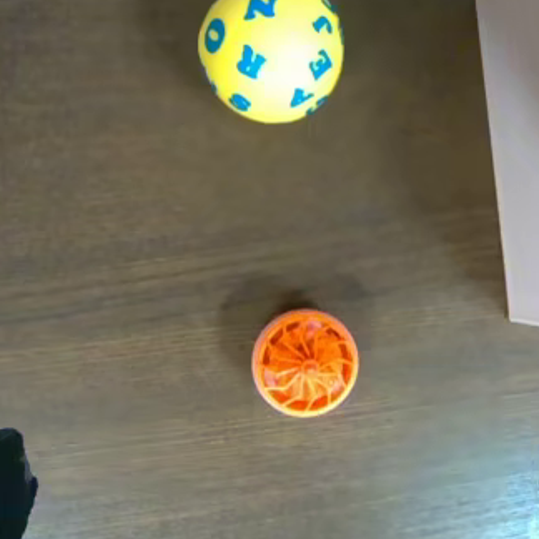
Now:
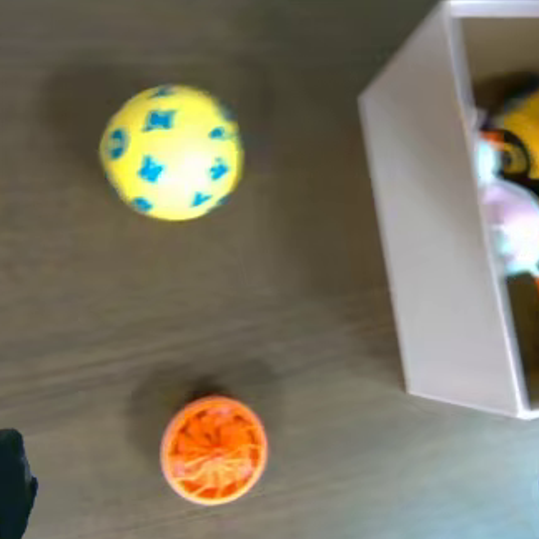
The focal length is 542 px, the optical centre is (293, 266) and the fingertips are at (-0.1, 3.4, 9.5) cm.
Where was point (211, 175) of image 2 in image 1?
[314, 70]
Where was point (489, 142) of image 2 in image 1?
out of view
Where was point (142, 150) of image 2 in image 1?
[243, 40]
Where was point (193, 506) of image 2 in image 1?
[282, 417]
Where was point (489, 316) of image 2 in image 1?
out of view
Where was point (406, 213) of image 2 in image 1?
[522, 127]
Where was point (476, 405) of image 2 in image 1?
out of view
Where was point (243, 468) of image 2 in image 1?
[334, 382]
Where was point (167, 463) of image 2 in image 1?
[258, 372]
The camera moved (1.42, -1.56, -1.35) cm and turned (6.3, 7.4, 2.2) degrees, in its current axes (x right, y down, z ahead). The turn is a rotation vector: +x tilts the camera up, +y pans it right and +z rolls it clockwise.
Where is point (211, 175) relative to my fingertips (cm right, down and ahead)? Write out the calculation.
Match in image 1: (314, 70)
Lens distortion: small
Corrected for the turn = (314, 70) rotated by (-6.3, -7.4, -2.2) degrees = (238, 135)
Parallax in y = 135 - 175 = -40 px
Pixels from centre = 135 - 266 = -131 px
Depth = (focal length * move down - pixels from centre * move ahead) / parallax = (542 * (-1.56) - (-131) * (-1.35)) / (-40) = (-845.52 - 176.85) / (-40) = -1022.37 / (-40) = 25.6 cm
Right of the camera = (x - centre x) * depth / focal length = (211 - 293) * 25.6 / 542 = -3.9 cm
Down from the camera = (y - centre y) * depth / focal length = (175 - 266) * 25.6 / 542 = -4.3 cm
From the fingertips = (right, down, depth) - fingertips = (-3.9, -4.3, 25.6) - (-0.1, 3.4, 9.5) = (-3.8, -7.7, 16.1) cm
If I closed now, would that point be between the fingertips? no
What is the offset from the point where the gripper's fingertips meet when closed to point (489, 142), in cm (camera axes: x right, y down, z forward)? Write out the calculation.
Match in image 1: out of view, so can't triangulate
Depth ~ 30.5 cm
Right of the camera = (x - centre x) * depth / focal length = (489 - 293) * 30.5 / 542 = 11.0 cm
Down from the camera = (y - centre y) * depth / focal length = (142 - 266) * 30.5 / 542 = -7.0 cm
From the fingertips = (right, down, depth) - fingertips = (11.0, -7.0, 30.5) - (-0.1, 3.4, 9.5) = (11.1, -10.4, 21.0) cm
If I closed now, would that point be between the fingertips? no
